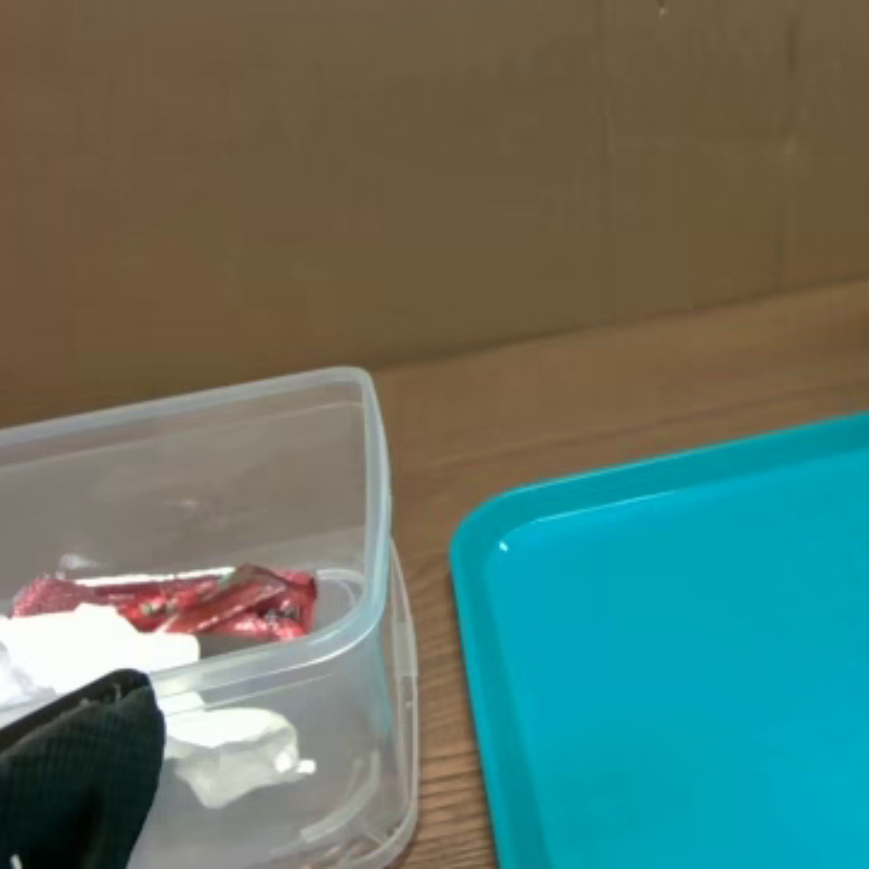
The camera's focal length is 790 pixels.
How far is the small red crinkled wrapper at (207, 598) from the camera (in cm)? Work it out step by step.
Real size: about 11.4 cm
Edge pixels: (27, 585), (311, 607)
Size in pixels = sqrt((311 - 27)^2 + (607 - 585)^2) = 285 px
Distance from the camera = focal length * real size / size in pixels = 790 * 11.4 / 285 = 31.6 cm
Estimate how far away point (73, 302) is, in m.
0.545
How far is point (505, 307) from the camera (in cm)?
60.6
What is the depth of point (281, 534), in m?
0.381
